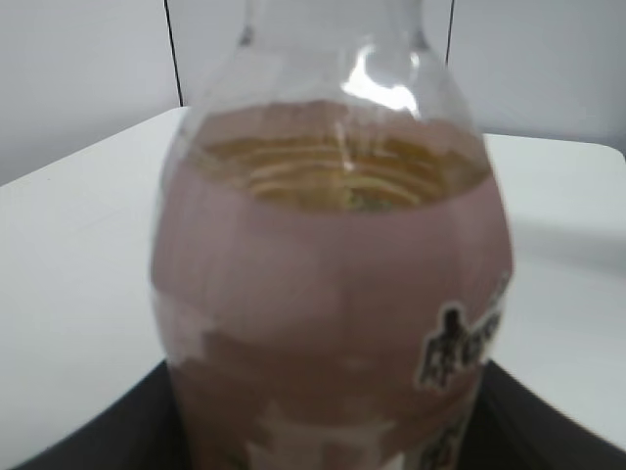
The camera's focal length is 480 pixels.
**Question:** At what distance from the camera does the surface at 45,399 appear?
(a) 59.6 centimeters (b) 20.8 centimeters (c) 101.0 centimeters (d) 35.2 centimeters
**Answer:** b

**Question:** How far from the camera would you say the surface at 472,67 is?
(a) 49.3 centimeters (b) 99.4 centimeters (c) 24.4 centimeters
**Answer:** a

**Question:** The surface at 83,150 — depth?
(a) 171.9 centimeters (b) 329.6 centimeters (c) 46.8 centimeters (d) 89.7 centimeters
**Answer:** c

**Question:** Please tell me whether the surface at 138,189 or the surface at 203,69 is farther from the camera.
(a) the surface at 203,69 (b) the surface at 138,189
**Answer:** a

